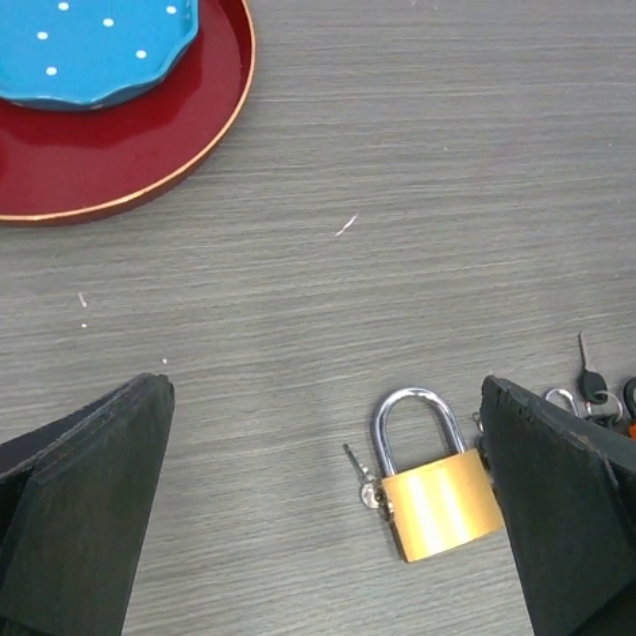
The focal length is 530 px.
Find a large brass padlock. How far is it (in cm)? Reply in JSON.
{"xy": [440, 502], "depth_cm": 31.0}
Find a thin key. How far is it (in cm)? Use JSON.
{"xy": [590, 384], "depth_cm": 37.1}
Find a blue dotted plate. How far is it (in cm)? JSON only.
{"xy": [54, 54], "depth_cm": 38.6}
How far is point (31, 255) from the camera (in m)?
0.340
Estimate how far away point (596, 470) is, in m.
0.087
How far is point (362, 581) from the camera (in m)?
0.309
